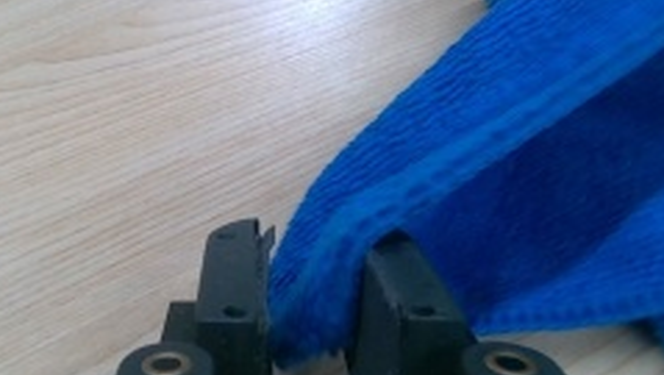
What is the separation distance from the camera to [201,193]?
0.152 meters

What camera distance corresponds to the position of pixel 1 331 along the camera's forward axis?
12.5 centimetres

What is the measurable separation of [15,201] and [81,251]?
2.6 cm

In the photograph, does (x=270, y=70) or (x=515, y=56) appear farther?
(x=270, y=70)

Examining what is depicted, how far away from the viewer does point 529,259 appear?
0.403 feet

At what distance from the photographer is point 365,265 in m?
0.091

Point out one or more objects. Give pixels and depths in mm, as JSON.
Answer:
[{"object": "cloth", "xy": [595, 154], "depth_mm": 153}]

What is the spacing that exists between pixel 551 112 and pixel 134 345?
0.302 feet

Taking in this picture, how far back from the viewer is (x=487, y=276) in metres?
0.119

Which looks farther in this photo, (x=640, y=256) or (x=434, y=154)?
(x=640, y=256)

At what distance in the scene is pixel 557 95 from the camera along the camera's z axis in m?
0.096

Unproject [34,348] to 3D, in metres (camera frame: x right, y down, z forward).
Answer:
(-0.065, 0.035, 0.123)

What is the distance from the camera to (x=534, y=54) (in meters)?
0.102

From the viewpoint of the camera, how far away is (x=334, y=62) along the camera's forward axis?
183 millimetres

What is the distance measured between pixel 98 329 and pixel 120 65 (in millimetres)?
89

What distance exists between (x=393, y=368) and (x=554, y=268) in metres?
0.059

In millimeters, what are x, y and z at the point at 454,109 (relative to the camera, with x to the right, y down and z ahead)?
(19, -12, 101)

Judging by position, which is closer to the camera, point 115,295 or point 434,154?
point 434,154
